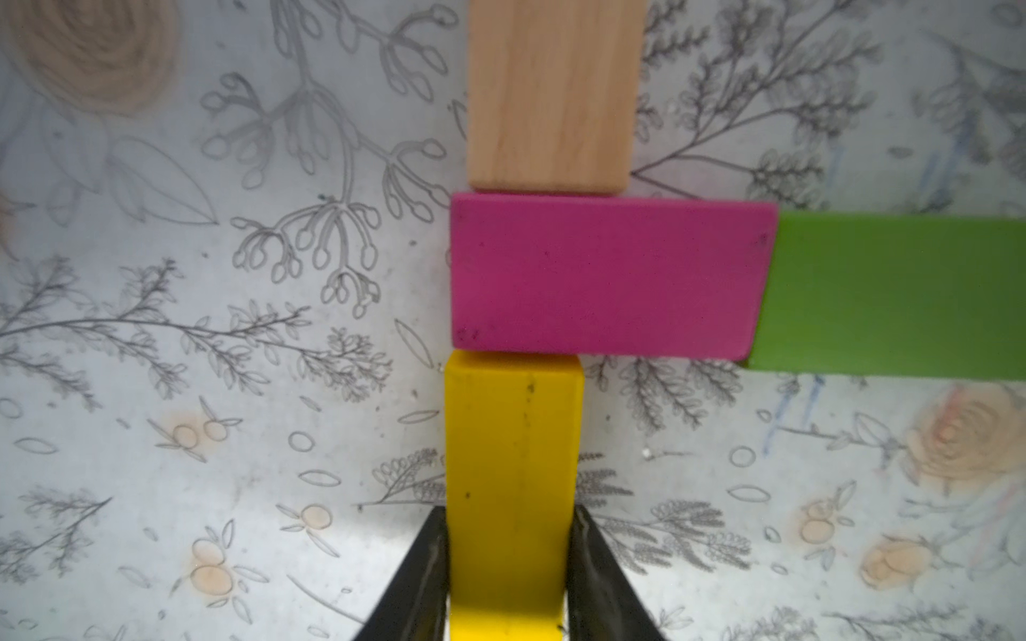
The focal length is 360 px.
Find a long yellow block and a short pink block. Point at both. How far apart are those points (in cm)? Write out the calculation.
Long yellow block: pixel (514, 397), depth ≈ 7.5 cm
Short pink block: pixel (582, 274), depth ≈ 6.9 cm
Gap in the image plane ≈ 2.6 cm
Depth gap = 7.5 − 6.9 = 0.6 cm
Distance = √(gap in the image plane² + depth gap²) = √(2.6² + 0.6²) = 2.7 cm
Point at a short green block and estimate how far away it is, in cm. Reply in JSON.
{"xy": [895, 295], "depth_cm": 6.8}
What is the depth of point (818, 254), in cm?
6.7
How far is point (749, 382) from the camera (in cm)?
9.0
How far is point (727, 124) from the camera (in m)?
0.076
